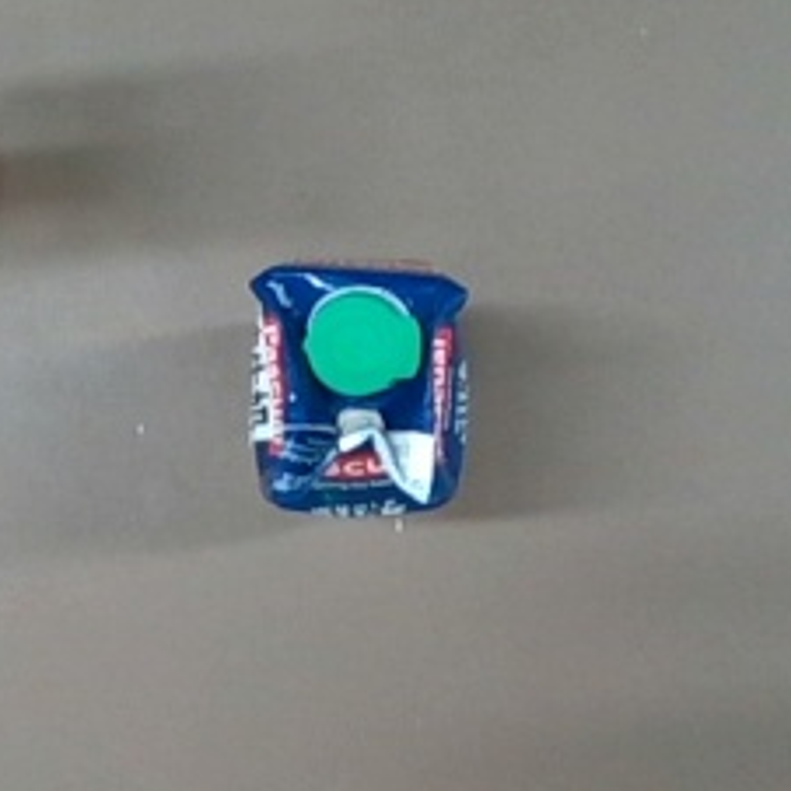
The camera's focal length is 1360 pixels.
How wide does the round green cap measure? Round it. Reply in plain English.
Answer:
Maybe 0.04 m.
